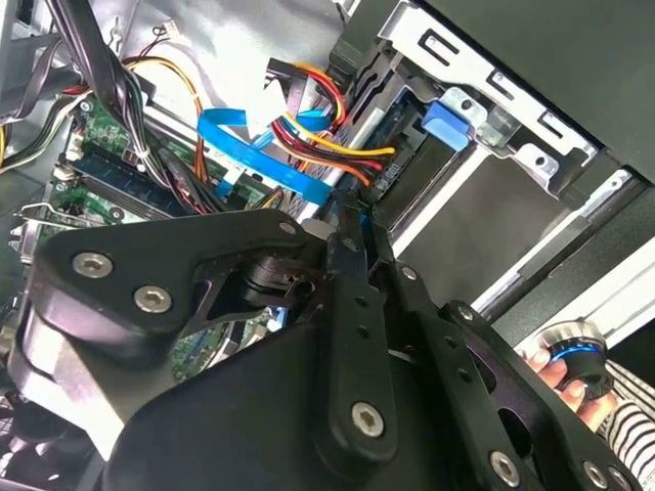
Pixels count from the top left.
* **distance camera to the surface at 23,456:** 29.8 cm
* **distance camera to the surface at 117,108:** 21.0 cm
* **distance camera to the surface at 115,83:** 19.8 cm
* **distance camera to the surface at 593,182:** 13.8 cm
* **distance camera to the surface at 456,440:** 7.0 cm
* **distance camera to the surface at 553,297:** 15.9 cm
